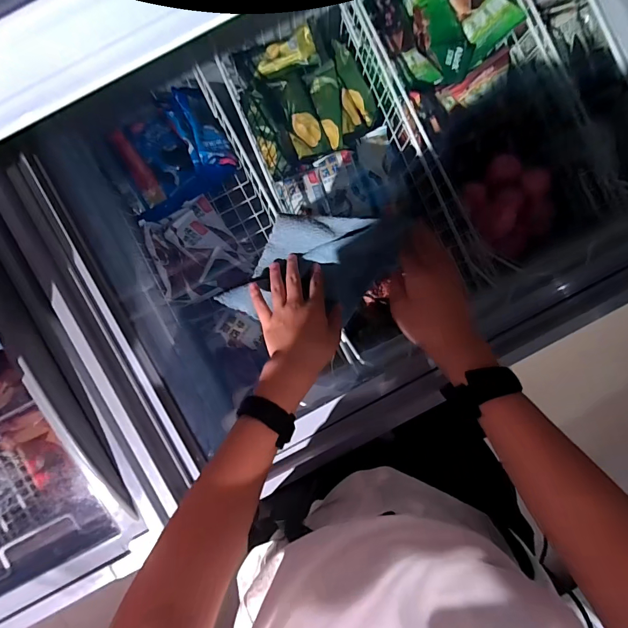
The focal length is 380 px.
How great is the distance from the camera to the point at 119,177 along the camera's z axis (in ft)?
2.445

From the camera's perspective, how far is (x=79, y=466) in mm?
507

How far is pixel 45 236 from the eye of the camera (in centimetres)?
52.1

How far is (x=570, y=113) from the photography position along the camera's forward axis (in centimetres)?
71.0

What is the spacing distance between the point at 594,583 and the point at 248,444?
293mm

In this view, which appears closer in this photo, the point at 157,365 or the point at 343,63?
the point at 157,365

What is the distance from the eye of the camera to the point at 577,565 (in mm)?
301

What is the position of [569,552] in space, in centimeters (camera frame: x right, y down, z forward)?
(20.6, 19.3, 30.6)

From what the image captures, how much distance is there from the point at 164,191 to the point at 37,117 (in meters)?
0.554

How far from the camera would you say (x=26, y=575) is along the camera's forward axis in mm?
570

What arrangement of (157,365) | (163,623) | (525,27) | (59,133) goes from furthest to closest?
(525,27) > (59,133) > (157,365) > (163,623)

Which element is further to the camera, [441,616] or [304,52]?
[304,52]

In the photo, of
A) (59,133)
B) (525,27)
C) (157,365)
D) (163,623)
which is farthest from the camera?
(525,27)

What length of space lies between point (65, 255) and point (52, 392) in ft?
0.611

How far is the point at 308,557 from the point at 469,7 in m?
0.896

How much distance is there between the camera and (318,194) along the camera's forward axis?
76.1cm

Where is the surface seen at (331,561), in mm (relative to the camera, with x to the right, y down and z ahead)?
(15, 210, 322)

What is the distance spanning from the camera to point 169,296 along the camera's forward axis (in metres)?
0.740

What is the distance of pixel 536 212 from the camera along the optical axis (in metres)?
0.772

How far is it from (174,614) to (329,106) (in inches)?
32.35

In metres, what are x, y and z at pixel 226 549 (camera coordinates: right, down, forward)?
(-0.071, 0.190, 0.305)

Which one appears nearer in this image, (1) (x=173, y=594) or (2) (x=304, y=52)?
(1) (x=173, y=594)

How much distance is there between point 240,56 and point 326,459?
773 mm
